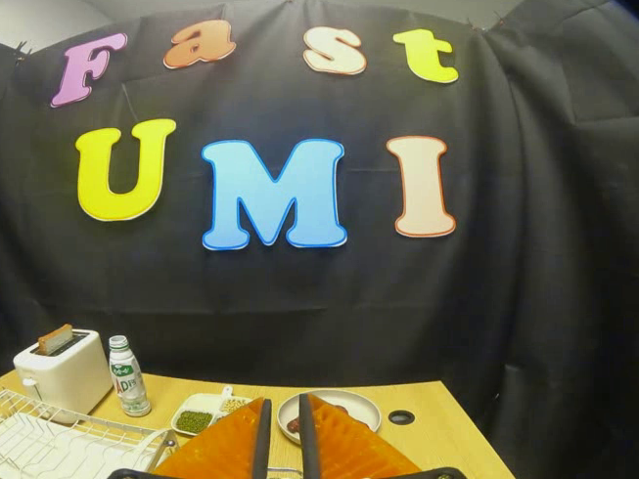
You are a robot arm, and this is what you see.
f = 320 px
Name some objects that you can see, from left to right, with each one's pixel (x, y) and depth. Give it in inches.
1. white toaster: [77, 375]; 20.0 in
2. yellow letter U: [96, 196]; 29.3 in
3. white bottle: [125, 369]; 20.9 in
4. white divided dish: [211, 404]; 24.4 in
5. blue letter M: [306, 182]; 30.1 in
6. white round plate: [360, 408]; 24.2 in

